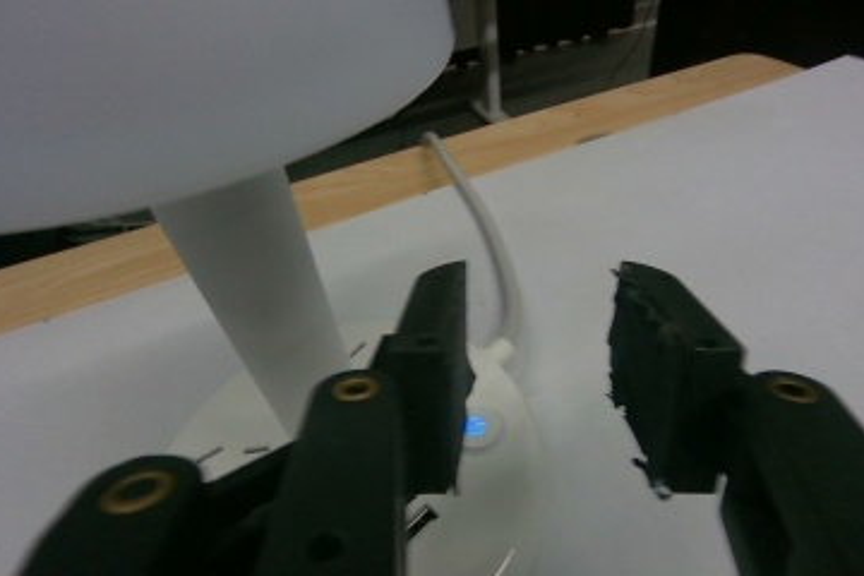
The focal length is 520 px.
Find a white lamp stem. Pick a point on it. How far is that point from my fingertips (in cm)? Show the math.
Where the fingertips would meet: pixel (541, 318), depth ≈ 11.2 cm
White lamp stem: pixel (234, 231), depth ≈ 9.1 cm
Forward = object depth - fingertip depth = 9.1 - 11.2 = -2.1 cm
Right of the fingertips ≈ -5.6 cm
Down from the fingertips ≈ -1.6 cm
Distance = sqrt(forward^2 + right^2 + down^2) = sqrt((-2.1)^2 + (-5.6)^2 + (-1.6)^2) = 6.2 cm
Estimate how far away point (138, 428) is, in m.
0.198
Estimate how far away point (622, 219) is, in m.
0.285
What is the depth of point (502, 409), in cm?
16.4
